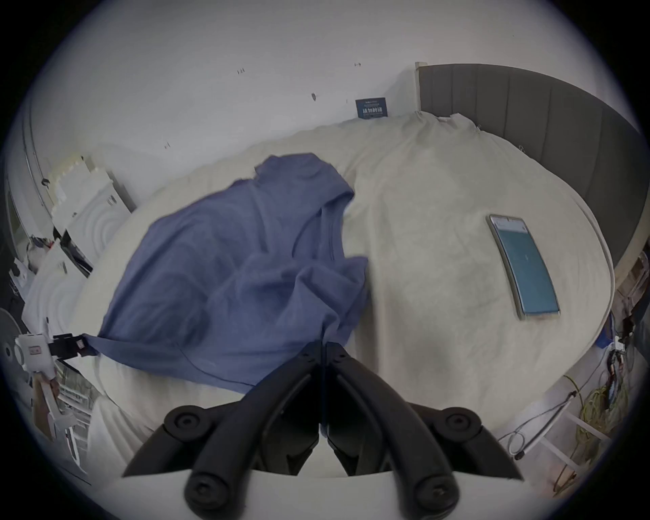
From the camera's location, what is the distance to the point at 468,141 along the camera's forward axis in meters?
0.374

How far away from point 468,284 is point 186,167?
4.837ft

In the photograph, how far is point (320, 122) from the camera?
90.2 centimetres

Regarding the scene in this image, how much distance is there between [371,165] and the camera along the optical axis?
35.8cm

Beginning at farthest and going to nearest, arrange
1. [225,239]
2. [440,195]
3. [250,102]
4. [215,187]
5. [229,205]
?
[250,102]
[215,187]
[229,205]
[225,239]
[440,195]

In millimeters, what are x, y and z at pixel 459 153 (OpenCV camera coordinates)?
(320, -254, 340)

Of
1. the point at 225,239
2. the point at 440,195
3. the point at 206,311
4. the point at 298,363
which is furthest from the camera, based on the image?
the point at 225,239

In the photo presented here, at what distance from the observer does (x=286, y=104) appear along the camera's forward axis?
0.807 meters

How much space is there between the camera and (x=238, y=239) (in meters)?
0.298

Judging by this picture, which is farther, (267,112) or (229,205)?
(267,112)

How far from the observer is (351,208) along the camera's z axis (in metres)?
0.282

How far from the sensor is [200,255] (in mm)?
289

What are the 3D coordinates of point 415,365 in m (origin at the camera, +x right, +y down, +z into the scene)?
(0.079, 0.091, 0.140)

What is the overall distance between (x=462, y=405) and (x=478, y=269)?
0.488 feet

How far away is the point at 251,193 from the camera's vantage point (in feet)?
1.221

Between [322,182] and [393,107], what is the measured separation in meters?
0.984

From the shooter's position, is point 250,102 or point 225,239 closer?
point 225,239

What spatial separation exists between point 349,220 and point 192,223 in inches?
13.85

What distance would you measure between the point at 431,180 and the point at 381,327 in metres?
0.285

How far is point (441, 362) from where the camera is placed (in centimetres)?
13.5

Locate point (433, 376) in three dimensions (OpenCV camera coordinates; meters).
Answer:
(0.094, 0.101, 0.130)

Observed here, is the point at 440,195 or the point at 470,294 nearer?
the point at 470,294

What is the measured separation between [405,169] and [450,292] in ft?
0.889
